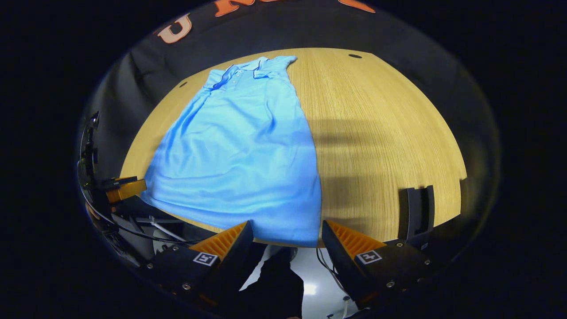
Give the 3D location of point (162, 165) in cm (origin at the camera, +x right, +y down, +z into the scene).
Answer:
(-25.1, 0.4, 21.1)

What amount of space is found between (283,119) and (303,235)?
184 mm

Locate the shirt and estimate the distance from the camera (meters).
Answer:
[239,150], 0.197 meters

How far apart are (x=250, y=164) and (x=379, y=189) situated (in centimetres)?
16.8

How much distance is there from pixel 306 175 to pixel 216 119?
20.8 cm

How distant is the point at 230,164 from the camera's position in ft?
0.622

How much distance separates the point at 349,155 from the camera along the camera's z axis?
16.6cm

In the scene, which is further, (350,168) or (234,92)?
(234,92)

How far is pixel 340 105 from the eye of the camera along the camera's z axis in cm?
20.8

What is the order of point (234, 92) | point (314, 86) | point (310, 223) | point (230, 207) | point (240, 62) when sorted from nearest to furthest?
point (310, 223) < point (230, 207) < point (314, 86) < point (234, 92) < point (240, 62)

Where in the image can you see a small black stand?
(416,212)

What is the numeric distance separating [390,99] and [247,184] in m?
0.316

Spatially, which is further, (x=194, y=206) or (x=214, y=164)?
(x=214, y=164)

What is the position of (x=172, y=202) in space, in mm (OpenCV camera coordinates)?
(-188, 74, 172)

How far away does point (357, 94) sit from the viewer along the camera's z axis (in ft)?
0.704

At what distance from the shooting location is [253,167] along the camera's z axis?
0.180 meters

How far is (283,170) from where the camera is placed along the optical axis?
171mm

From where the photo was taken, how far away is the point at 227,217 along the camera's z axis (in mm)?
153

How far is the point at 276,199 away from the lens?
15.5 cm
